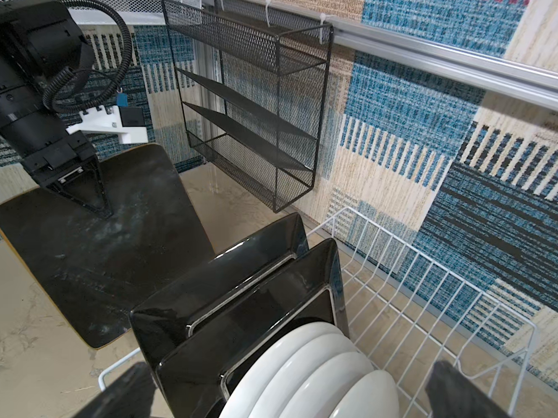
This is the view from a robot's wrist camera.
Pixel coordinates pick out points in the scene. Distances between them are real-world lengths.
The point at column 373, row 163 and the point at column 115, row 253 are 455 mm apart.
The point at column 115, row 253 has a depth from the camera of 386 mm.
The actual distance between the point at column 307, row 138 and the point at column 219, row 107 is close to 324 mm.
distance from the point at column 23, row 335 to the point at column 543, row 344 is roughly 817 mm
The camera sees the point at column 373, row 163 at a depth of 546 mm.
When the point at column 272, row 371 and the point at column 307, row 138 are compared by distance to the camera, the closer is the point at column 272, row 371.
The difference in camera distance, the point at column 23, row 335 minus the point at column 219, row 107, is -356 mm.
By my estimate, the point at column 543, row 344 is 435 mm from the camera.
